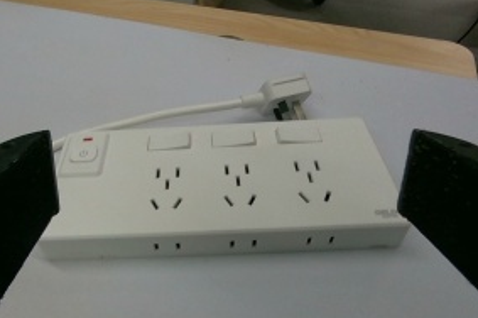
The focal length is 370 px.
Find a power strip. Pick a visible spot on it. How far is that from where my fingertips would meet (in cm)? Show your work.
Where the fingertips would meet: at (222, 139), depth ~ 11.2 cm
Power strip: at (277, 186), depth ~ 22.0 cm
Ahead = object depth - fingertip depth = 22.0 - 11.2 = 10.8 cm
Right of the fingertips ~ 4.2 cm
Down from the fingertips ~ 3.5 cm
Straight-line distance = sqrt(ahead**2 + right**2 + down**2) = sqrt(10.8**2 + 4.2**2 + 3.5**2) = 12.1 cm
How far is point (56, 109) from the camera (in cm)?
32.7
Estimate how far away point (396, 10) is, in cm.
165.3
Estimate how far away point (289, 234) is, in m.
0.203
